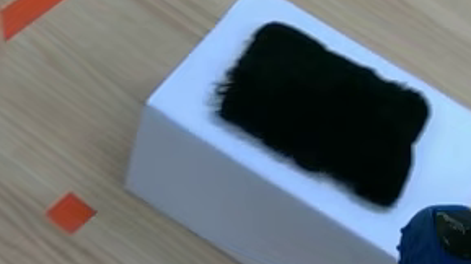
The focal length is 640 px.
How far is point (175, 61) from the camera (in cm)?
41.3
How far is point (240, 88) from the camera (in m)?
0.301
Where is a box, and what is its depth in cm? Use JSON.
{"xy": [313, 238], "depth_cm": 29.6}
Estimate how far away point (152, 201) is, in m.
0.350
